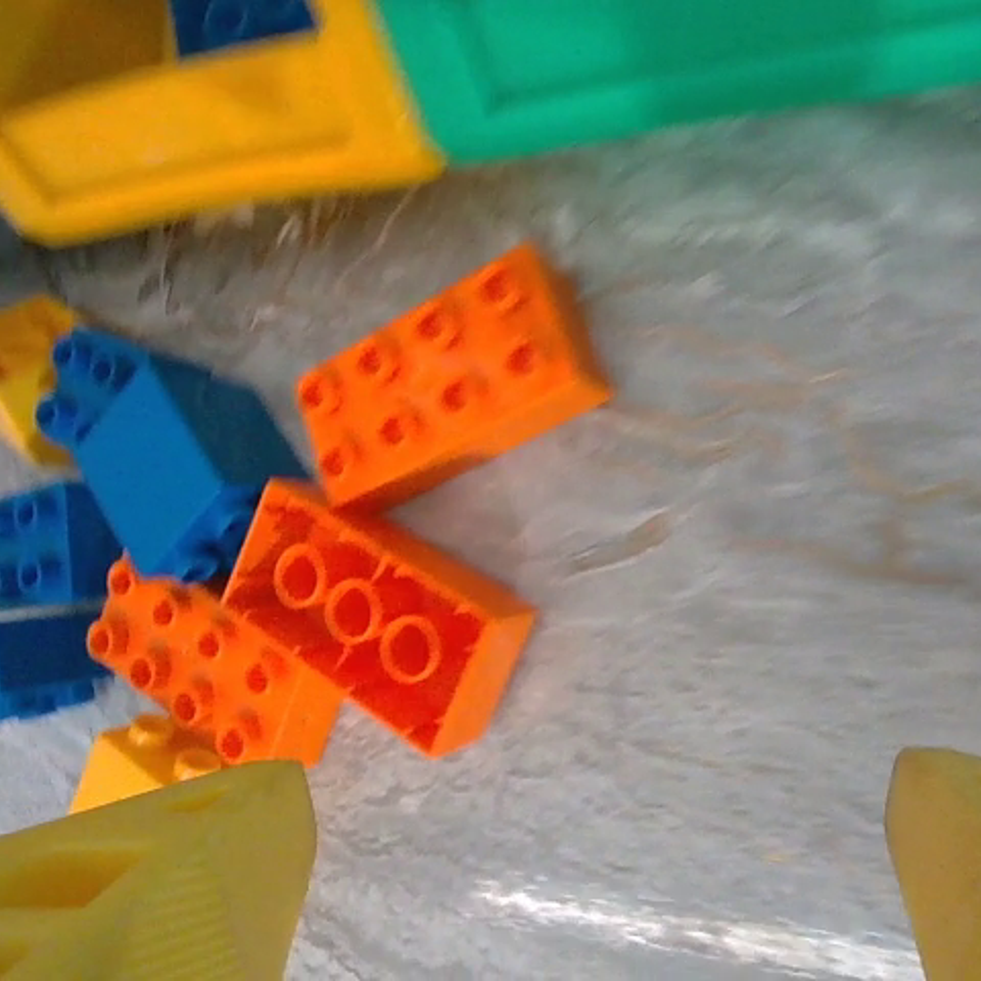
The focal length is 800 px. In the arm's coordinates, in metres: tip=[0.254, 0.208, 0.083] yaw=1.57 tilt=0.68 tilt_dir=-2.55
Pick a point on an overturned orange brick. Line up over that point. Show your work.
Overturned orange brick: at (375, 644)
Going straight down, the gripper lands at: (743, 706)
Gap right in the image ≈ -0.074 m
Gap up in the image ≈ 0.012 m
Image right, in the arm's axes = (cos(yaw), sin(yaw)) = (cos(1.57), sin(1.57)) = (0.001, 1.000)
Image up, in the arm's axes = (-sin(yaw), cos(yaw)) = (-1.000, 0.001)
Move = gap right × image right + gap up × image up = -0.074 × (0.001, 1.000) + 0.012 × (-1.000, 0.001) = (-0.012, -0.074) m
New position = tip + move = (0.254, 0.208) + (-0.012, -0.074) = (0.242, 0.134) m
Distance to move = √((-0.012)² + (-0.074)²) = 0.075 m
Lined up to begin with (within 0.02 m)? 0.075 ≥ 0.02, so no
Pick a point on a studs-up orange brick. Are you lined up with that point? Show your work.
Studs-up orange brick: at (446, 379)
Going straight down, the gripper lands at: (743, 706)
Gap right in the image ≈ -0.053 m
Gap up in the image ≈ 0.066 m
Image right, in the arm's axes = (cos(yaw), sin(yaw)) = (cos(1.57), sin(1.57)) = (0.001, 1.000)
Image up, in the arm's axes = (-sin(yaw), cos(yaw)) = (-1.000, 0.001)
Move = gap right × image right + gap up × image up = -0.053 × (0.001, 1.000) + 0.066 × (-1.000, 0.001) = (-0.066, -0.053) m
New position = tip + move = (0.254, 0.208) + (-0.066, -0.053) = (0.188, 0.155) m
Distance to move = √((-0.066)² + (-0.053)²) = 0.085 m
Lined up (within 0.02 m)? 0.085 ≥ 0.02, so no
